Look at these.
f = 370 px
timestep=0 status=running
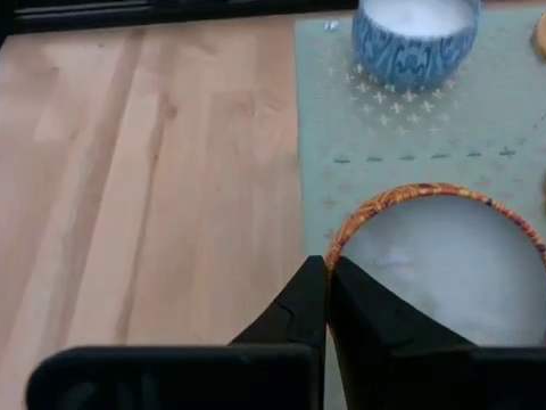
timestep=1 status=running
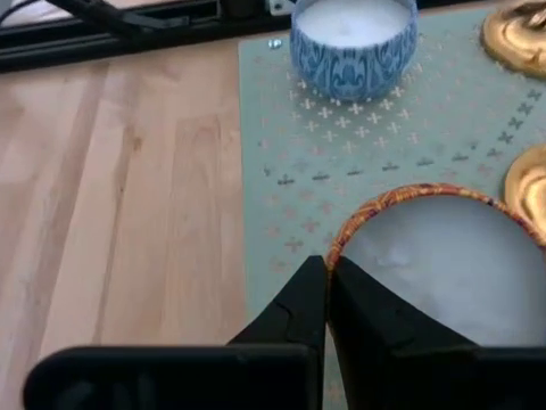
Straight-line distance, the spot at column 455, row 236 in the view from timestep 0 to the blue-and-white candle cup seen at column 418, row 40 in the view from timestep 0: 10.9 centimetres.
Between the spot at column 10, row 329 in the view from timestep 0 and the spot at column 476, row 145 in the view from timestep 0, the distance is 35.1 centimetres.
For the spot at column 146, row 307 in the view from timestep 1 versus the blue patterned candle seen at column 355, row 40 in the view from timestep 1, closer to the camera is the blue patterned candle seen at column 355, row 40 in the view from timestep 1.
